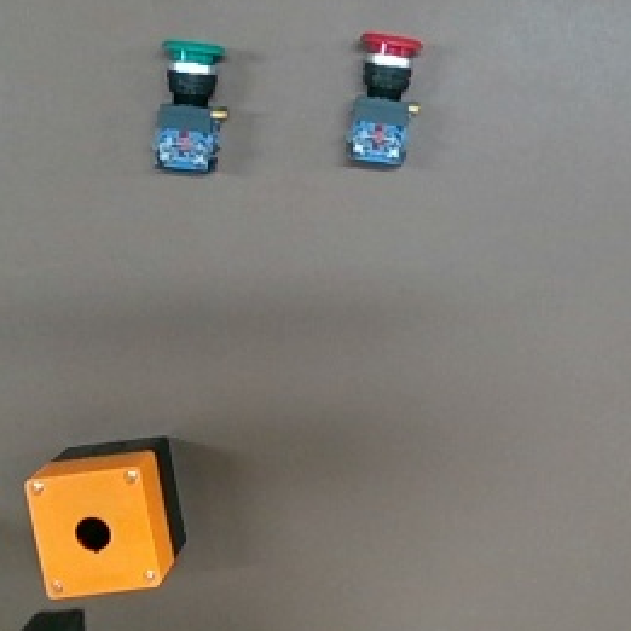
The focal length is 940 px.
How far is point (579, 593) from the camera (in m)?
0.641
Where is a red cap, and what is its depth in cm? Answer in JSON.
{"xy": [380, 42], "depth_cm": 56.3}
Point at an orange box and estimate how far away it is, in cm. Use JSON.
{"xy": [107, 518], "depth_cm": 56.7}
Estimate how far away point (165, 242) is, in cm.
60.5
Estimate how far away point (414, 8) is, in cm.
58.3
